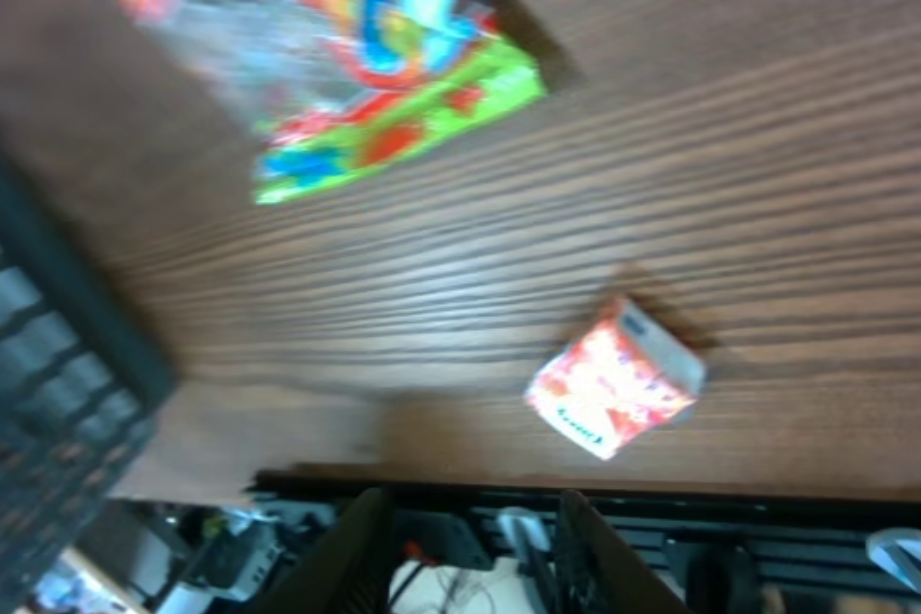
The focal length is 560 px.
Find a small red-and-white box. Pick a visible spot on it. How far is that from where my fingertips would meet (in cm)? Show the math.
Where the fingertips would meet: pixel (471, 515), depth ≈ 9.5 cm
Small red-and-white box: pixel (613, 381), depth ≈ 25.2 cm
Forward = object depth - fingertip depth = 25.2 - 9.5 = 15.7 cm
Right of the fingertips ≈ 6.4 cm
Down from the fingertips ≈ -0.2 cm
Distance = √(forward² + right² + down²) = √(15.7² + 6.4² + (-0.2)²) = 17.0 cm
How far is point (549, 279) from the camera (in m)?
0.27
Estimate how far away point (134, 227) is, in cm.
35.5
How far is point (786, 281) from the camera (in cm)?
22.6
